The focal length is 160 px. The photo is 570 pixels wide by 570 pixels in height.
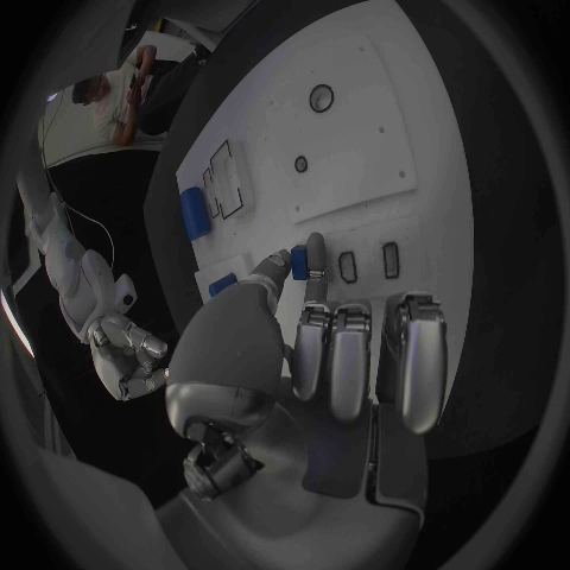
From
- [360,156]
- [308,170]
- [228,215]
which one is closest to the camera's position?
[360,156]

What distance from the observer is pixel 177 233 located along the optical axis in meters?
0.315

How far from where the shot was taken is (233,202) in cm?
16.8

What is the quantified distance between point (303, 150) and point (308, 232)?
2.41 inches

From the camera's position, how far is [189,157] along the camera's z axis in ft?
0.700

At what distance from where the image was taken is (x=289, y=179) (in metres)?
0.137

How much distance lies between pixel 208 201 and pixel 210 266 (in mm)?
81

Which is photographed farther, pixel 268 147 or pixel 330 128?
pixel 268 147

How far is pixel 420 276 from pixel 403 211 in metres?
0.043

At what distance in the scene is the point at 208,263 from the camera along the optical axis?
26.2 centimetres

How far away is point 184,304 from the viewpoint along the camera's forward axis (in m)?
0.408

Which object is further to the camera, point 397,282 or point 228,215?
point 228,215

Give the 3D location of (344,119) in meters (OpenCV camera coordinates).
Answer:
(0.044, -0.104, 0.096)

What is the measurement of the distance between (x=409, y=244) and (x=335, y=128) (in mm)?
92

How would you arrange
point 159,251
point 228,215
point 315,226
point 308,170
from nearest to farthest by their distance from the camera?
point 308,170 → point 315,226 → point 228,215 → point 159,251

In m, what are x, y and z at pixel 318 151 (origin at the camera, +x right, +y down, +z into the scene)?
(0.026, -0.090, 0.115)

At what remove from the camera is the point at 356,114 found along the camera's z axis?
0.295 ft

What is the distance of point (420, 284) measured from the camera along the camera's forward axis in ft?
0.342

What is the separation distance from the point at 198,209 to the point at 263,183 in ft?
0.368

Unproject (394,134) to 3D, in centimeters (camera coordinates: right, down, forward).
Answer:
(7.7, -8.8, 8.2)

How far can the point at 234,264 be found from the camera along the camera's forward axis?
0.204 metres

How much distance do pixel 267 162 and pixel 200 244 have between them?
0.589 ft

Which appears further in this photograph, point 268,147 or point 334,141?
point 268,147
